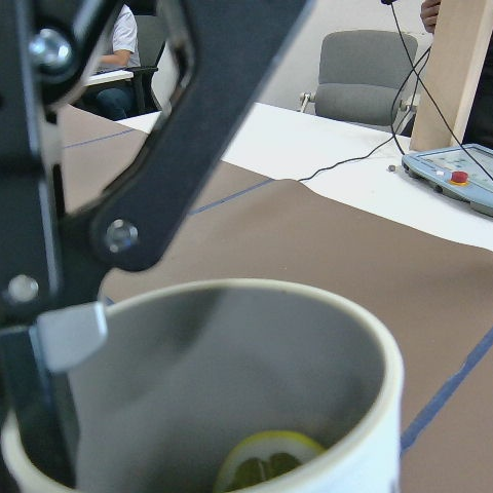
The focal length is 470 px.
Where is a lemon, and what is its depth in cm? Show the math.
Position in the image: (267, 454)
Endpoints: (218, 473), (310, 438)
Apparent span = √((310 - 218)² + (473 - 438)²) = 98 px
Actual span ≈ 3.2 cm
Distance from the camera = focal length · actual span / apparent span = 470 · 3.2 / 98 = 15.3 cm
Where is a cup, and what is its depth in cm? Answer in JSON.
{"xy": [205, 365], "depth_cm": 15.3}
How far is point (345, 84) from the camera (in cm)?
231.7
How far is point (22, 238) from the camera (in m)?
0.084
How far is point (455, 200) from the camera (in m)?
0.947
